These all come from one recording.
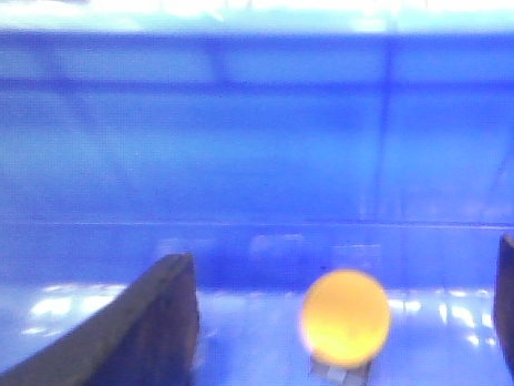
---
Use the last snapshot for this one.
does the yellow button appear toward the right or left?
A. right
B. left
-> A
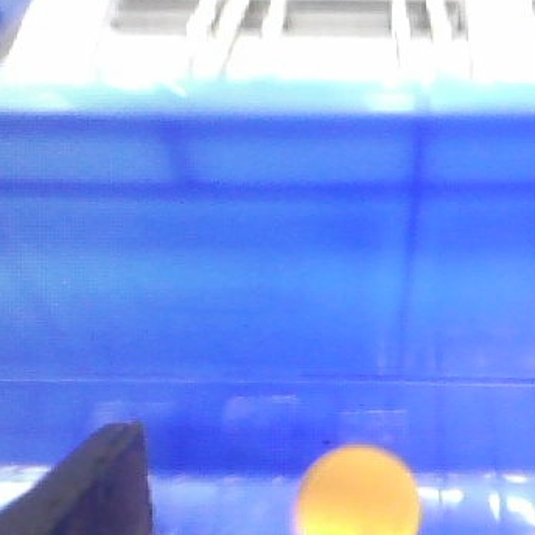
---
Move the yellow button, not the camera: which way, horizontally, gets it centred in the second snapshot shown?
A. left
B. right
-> A
